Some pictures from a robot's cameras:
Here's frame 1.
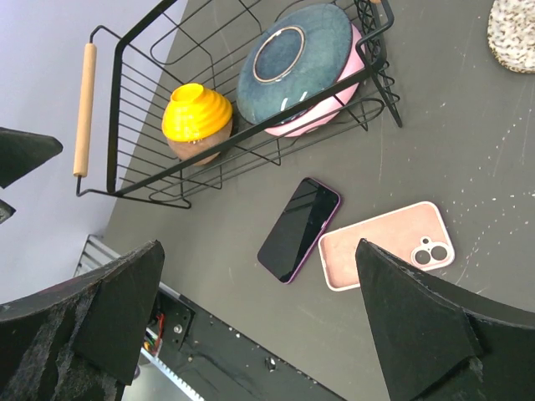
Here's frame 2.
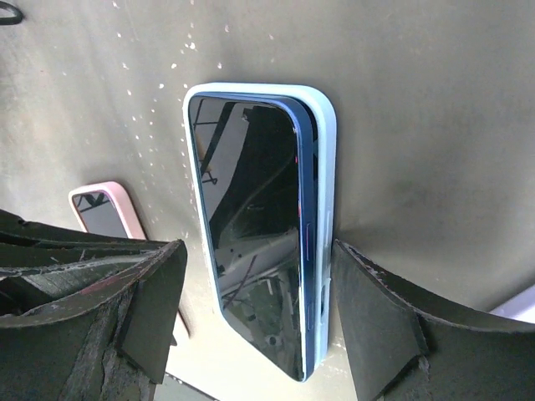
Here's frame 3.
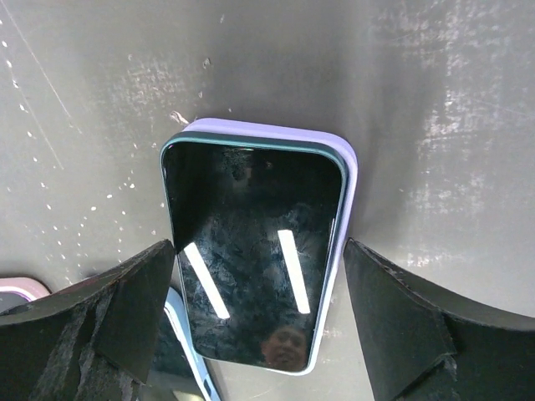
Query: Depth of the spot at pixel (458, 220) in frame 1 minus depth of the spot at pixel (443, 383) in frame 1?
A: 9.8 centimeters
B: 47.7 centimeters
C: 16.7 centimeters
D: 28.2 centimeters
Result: D
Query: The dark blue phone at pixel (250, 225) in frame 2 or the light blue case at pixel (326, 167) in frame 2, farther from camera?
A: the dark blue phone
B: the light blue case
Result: A
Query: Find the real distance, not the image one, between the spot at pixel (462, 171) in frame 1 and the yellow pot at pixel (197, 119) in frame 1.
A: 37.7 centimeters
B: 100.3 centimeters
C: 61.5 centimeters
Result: A
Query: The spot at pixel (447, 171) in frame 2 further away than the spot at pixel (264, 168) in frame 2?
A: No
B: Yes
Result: A
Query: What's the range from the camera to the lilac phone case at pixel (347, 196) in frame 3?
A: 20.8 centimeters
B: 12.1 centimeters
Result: B
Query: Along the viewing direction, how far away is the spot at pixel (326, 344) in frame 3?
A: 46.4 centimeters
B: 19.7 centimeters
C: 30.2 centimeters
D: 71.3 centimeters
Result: B
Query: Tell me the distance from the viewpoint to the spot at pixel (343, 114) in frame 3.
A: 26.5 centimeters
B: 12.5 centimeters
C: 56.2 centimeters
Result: B
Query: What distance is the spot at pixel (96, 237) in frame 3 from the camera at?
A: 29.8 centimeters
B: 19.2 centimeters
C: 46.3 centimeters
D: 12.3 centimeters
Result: B
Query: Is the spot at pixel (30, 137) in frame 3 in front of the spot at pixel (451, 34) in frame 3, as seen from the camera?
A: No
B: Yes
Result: A
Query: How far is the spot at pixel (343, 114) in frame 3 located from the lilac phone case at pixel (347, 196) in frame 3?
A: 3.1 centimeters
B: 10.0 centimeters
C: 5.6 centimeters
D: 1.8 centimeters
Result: A
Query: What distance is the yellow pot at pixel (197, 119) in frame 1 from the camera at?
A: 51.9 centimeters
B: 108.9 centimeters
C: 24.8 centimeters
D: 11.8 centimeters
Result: A
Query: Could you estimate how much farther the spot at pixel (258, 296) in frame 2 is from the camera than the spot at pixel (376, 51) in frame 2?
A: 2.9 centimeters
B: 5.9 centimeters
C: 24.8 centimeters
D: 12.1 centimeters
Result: B
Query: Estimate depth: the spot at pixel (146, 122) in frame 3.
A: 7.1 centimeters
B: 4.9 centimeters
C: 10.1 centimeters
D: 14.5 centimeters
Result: D
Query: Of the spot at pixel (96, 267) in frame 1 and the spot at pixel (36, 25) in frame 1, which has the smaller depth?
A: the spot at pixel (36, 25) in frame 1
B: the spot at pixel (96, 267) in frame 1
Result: A
